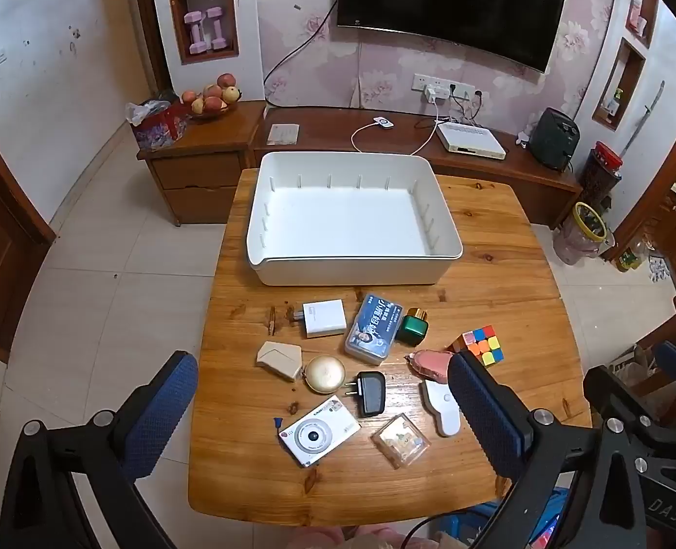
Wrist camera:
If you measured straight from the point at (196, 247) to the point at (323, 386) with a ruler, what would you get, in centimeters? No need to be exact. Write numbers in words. One hundred twelve centimetres.
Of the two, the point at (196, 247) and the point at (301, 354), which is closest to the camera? The point at (301, 354).
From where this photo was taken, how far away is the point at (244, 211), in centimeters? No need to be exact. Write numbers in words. Fifty-three centimetres.
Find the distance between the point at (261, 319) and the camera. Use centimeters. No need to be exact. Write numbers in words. Forty-two centimetres.
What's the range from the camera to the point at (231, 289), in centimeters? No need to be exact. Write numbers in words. Forty-four centimetres.
